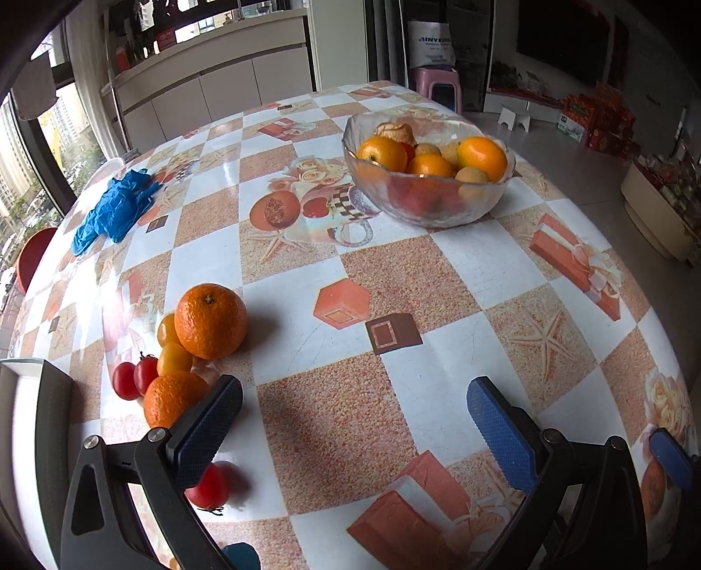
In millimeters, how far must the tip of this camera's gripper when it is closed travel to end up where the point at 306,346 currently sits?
26

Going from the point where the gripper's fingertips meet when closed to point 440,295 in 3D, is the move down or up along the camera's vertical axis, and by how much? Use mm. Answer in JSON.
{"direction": "up", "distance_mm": 37}

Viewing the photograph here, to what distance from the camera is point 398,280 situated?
15.4cm

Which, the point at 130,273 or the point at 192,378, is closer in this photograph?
the point at 192,378

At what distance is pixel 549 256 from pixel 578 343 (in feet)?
0.224

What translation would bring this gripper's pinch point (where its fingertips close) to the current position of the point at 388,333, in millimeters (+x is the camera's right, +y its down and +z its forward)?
(18, -17, 5)

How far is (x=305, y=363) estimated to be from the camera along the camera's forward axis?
12.9 cm

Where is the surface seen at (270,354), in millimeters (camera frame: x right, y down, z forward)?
(-42, 28, 132)

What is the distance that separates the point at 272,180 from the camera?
0.735 ft

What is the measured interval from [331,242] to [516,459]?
0.156m

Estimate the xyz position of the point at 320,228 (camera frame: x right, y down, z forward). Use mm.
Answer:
(-23, -49, 182)

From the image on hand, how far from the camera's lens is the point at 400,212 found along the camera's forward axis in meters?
0.162

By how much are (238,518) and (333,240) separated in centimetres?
17.0

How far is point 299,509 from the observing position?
9.0 cm

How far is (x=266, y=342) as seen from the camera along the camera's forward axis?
136 mm

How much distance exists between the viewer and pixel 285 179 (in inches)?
8.82

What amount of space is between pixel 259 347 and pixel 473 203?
14.6 centimetres

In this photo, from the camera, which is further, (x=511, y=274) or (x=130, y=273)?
(x=130, y=273)

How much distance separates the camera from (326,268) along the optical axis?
162 millimetres

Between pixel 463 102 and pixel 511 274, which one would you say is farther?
pixel 463 102

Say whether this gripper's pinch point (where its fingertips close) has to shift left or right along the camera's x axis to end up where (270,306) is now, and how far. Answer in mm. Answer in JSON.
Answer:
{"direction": "left", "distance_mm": 47}

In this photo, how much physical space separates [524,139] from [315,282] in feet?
7.409

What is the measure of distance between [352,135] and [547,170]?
178.8cm

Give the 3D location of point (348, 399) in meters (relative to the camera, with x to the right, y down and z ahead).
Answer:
(-0.002, 0.046, 0.118)

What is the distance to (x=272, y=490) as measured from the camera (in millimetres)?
95

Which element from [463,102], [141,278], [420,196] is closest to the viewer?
[420,196]

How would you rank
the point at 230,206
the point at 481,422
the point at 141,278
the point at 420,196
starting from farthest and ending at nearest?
the point at 230,206
the point at 141,278
the point at 420,196
the point at 481,422
